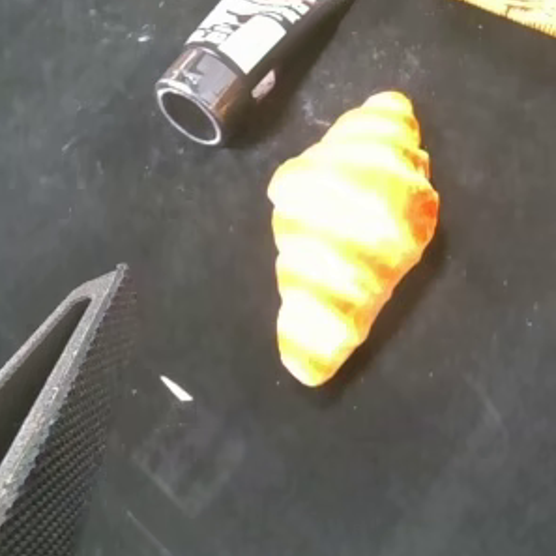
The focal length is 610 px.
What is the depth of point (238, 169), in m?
0.351
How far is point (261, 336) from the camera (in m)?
0.319
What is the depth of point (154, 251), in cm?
35.1
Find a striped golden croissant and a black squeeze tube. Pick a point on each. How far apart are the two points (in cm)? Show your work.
Striped golden croissant: pixel (351, 193), depth ≈ 27.7 cm
Black squeeze tube: pixel (272, 10), depth ≈ 34.4 cm
Offset in the image plane ≈ 12.6 cm
Depth offset = 34.4 − 27.7 = 6.7 cm
Distance = √(offset in the image plane² + depth offset²) = √(12.6² + 6.7²) = 14.3 cm
